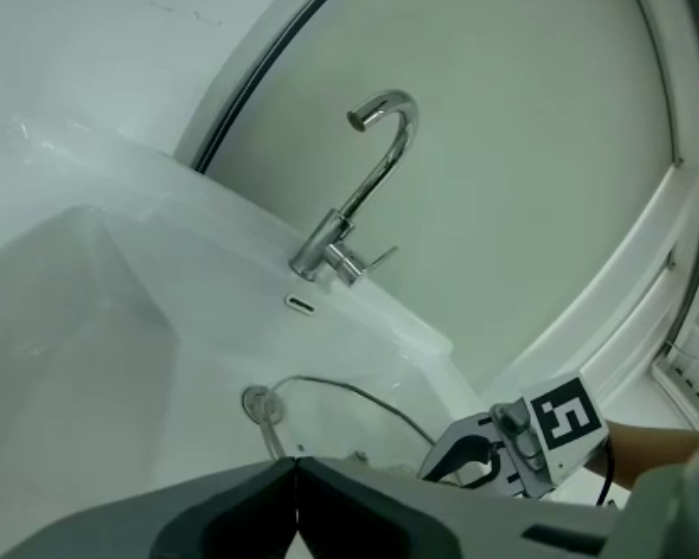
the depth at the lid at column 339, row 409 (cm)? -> 39.2 centimetres or so.
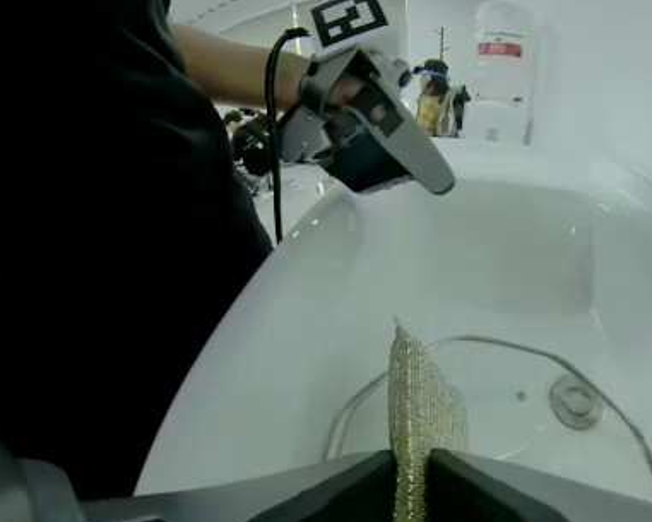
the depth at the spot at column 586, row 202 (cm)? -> 28.0 centimetres or so.
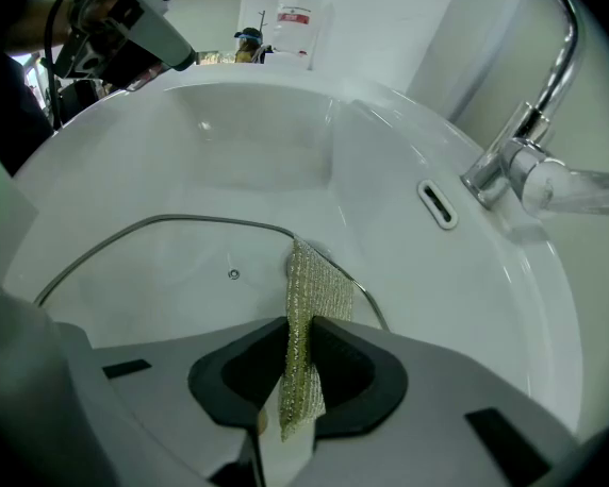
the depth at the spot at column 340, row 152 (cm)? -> 25.3 centimetres or so.
